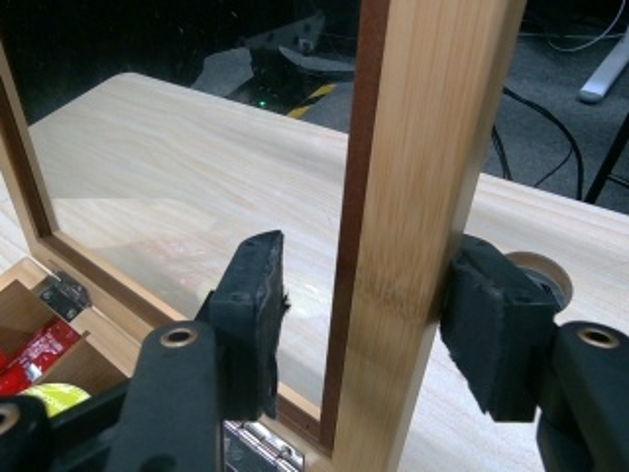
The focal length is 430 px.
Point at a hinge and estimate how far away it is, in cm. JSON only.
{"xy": [65, 295], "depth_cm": 21.9}
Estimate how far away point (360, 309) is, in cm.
9.2
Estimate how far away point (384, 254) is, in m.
0.08
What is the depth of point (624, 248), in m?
0.28
